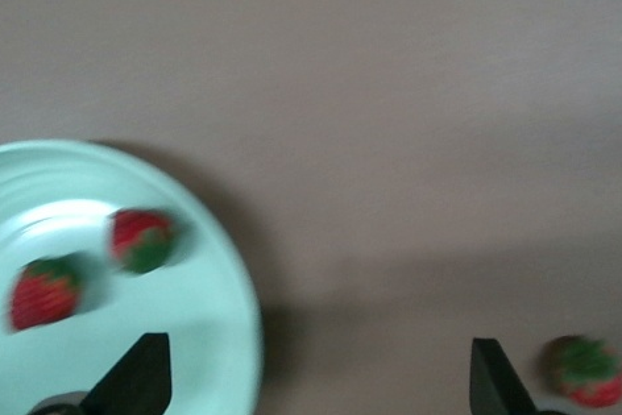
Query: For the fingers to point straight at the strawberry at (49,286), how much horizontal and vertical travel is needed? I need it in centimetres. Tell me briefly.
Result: 13.2 cm left and 0.3 cm up, then it's aligned.
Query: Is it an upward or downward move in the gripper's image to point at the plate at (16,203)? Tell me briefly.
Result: Up from the camera's view.
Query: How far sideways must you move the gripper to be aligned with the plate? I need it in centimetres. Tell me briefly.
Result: Around 16.1 cm left.
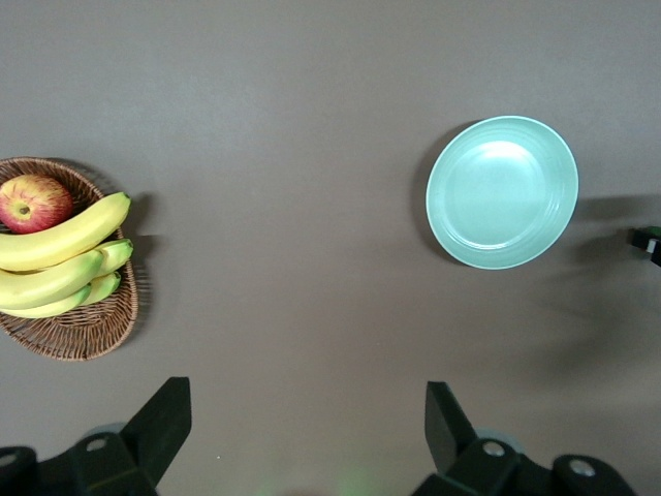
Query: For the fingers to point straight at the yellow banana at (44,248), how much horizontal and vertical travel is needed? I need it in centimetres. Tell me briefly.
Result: 32.2 cm left and 4.1 cm up, then it's aligned.
